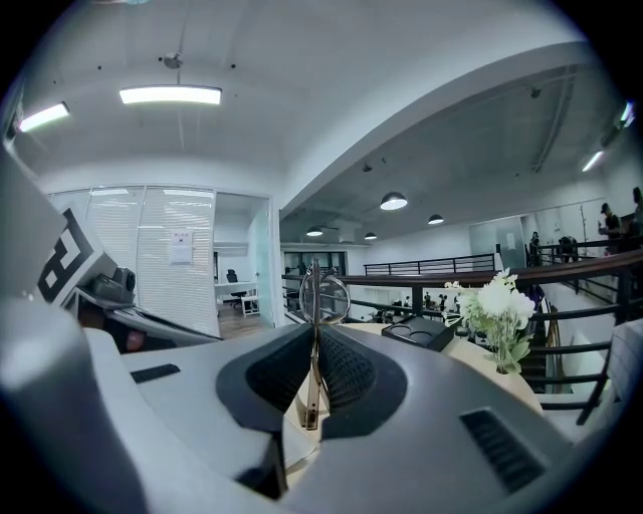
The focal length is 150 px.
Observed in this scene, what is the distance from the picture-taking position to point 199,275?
1809mm

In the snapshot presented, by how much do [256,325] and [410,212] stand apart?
20.043ft

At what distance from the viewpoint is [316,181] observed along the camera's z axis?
1.779m

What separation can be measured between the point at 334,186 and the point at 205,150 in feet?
10.356

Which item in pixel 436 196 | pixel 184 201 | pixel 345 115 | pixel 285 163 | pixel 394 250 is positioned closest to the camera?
pixel 345 115

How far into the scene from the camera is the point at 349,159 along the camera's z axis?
1382 mm

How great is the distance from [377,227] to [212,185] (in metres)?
5.963

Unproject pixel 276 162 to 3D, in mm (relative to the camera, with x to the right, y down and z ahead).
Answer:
(-777, -1707, 2555)

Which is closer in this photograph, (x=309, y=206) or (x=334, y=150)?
(x=334, y=150)

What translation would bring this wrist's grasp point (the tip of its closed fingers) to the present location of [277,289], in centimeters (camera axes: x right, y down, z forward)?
(-65.3, 54.8, 229.2)

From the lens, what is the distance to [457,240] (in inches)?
168.12

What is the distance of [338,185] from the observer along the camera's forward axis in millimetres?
3984

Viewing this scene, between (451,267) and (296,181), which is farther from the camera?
(451,267)

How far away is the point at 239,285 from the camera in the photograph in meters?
3.541

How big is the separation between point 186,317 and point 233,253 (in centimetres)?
333.5

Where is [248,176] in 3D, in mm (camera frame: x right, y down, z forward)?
(-1174, -1299, 2280)

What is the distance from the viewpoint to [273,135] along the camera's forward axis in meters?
2.323

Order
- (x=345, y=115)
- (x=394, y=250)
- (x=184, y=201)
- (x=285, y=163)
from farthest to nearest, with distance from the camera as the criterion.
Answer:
(x=394, y=250)
(x=285, y=163)
(x=184, y=201)
(x=345, y=115)

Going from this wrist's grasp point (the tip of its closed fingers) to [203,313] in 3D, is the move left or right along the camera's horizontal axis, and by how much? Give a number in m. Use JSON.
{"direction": "left", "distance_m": 1.618}

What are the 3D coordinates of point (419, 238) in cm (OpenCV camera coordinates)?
(400.7, -57.5, 535.8)

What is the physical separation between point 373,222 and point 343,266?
93.46 inches

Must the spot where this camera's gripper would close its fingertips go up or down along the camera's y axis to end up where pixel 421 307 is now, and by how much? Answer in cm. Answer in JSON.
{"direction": "down", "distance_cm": 29.1}

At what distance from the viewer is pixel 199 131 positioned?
1.740m

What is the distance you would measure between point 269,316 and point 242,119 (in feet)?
11.275

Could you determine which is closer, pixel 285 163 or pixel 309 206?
pixel 285 163

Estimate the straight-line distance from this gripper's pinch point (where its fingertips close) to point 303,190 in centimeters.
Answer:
209.9

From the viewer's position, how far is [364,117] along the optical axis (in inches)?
41.11
